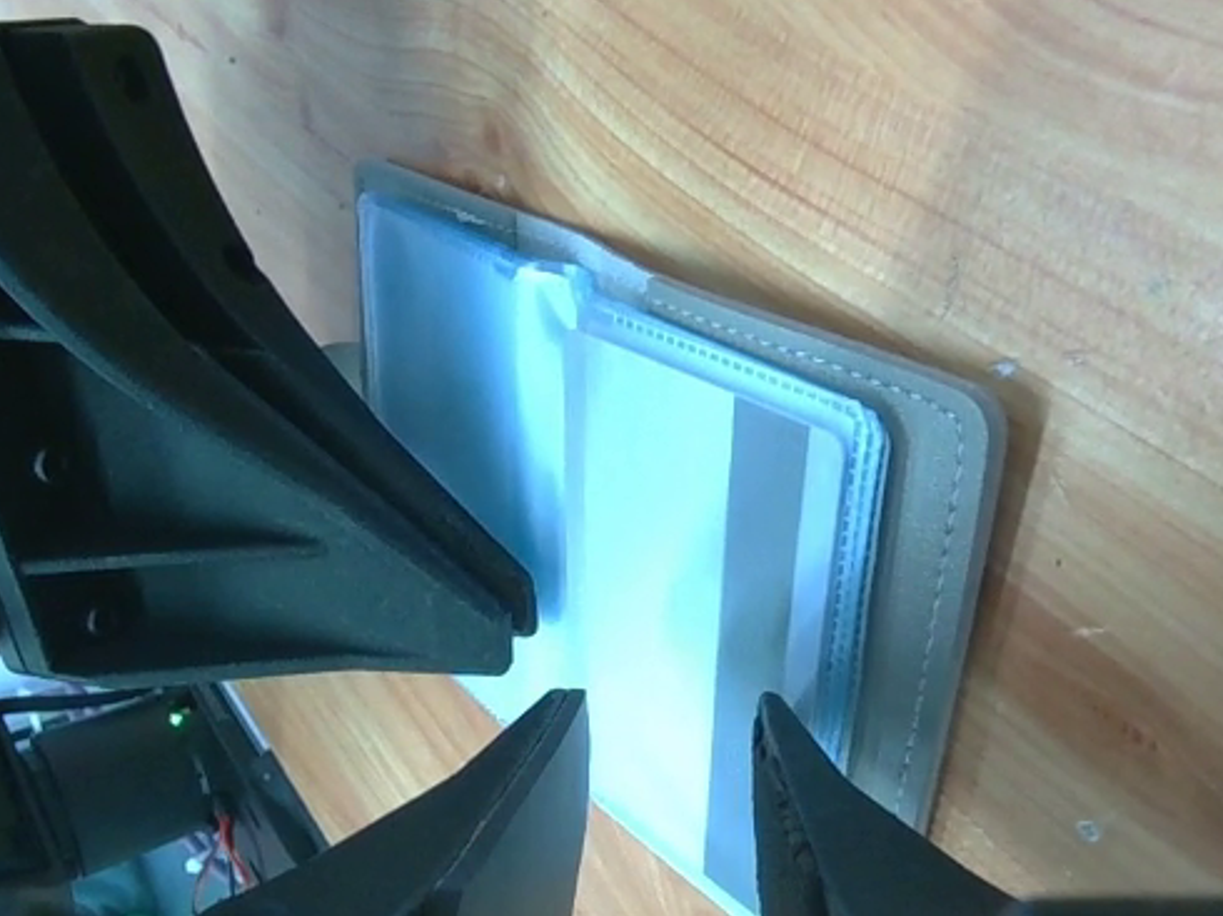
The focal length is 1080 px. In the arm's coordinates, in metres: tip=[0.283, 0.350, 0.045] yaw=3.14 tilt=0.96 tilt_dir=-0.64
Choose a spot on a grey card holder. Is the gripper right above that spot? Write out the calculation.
Grey card holder: pixel (902, 433)
Where the gripper would land: (754, 679)
Offset right in the picture: about 0.025 m
Offset up in the picture: about 0.042 m
Picture right, in the arm's axes = (cos(yaw), sin(yaw)) = (cos(3.14), sin(3.14)) = (-1.000, 0.002)
Picture up, in the arm's axes = (-sin(yaw), cos(yaw)) = (-0.002, -1.000)
Move = offset right * picture right + offset up * picture up = 0.025 * (-1.000, 0.002) + 0.042 * (-0.002, -1.000) = (-0.025, -0.042) m
Target = tip + move = (0.283, 0.350) + (-0.025, -0.042) = (0.258, 0.308) m
Length of the move = sqrt((-0.025)^2 + (-0.042)^2) = 0.049 m
Lined up (within 0.02 m)? 0.049 >= 0.02, so no
